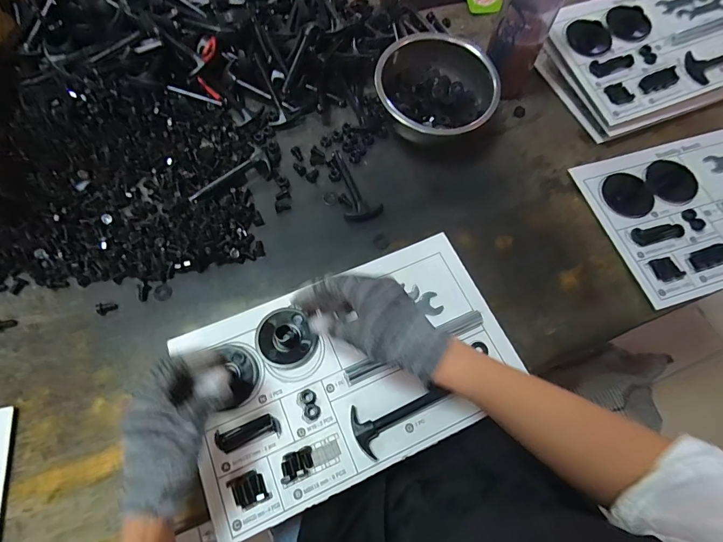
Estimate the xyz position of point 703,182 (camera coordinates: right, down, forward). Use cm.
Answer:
(50.4, -13.0, 57.6)

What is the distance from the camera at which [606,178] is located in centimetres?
56.9

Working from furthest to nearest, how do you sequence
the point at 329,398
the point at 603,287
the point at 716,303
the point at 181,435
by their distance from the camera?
the point at 716,303, the point at 603,287, the point at 329,398, the point at 181,435

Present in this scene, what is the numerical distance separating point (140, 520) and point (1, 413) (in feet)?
0.831

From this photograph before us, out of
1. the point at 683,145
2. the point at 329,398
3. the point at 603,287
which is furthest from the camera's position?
the point at 683,145

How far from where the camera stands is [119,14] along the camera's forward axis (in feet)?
1.909

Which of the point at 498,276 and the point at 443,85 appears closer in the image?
the point at 498,276

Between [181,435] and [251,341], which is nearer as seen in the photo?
[181,435]

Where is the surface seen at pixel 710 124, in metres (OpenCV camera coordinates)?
(0.562, -0.236, 0.630)

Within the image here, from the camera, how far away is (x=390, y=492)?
43.2 cm

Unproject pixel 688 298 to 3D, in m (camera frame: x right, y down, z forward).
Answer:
(0.420, 0.036, 0.502)

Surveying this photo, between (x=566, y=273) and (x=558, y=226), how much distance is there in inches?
2.70

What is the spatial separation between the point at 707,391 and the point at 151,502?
5.099 ft

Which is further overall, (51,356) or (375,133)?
(375,133)

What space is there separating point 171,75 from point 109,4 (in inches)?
5.16

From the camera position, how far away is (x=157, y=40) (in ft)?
1.953

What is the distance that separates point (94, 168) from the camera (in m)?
0.535

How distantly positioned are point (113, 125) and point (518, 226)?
0.585m

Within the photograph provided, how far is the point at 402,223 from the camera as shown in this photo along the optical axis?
1.798 ft

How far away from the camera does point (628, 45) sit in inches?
24.05

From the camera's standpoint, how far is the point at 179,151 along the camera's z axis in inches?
22.07

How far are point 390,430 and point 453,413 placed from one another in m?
0.072

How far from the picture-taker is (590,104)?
23.46 inches
